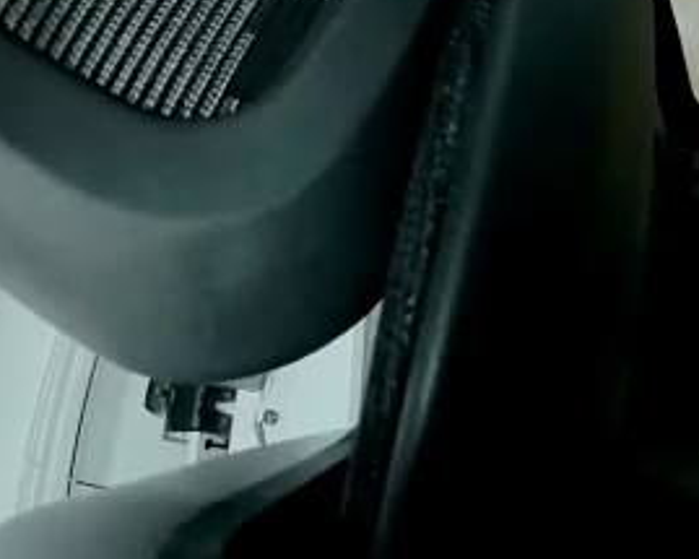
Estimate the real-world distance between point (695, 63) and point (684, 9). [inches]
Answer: 10.6
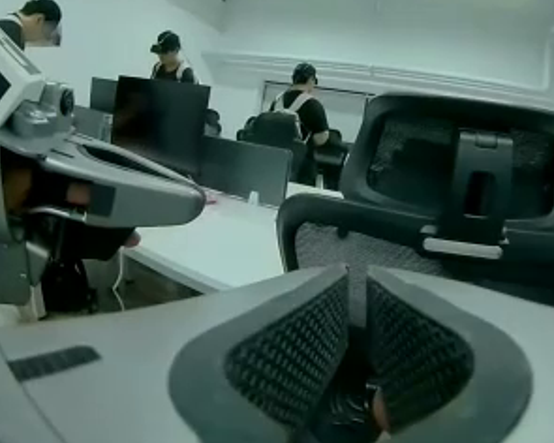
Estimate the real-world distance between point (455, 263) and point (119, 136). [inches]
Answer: 60.1
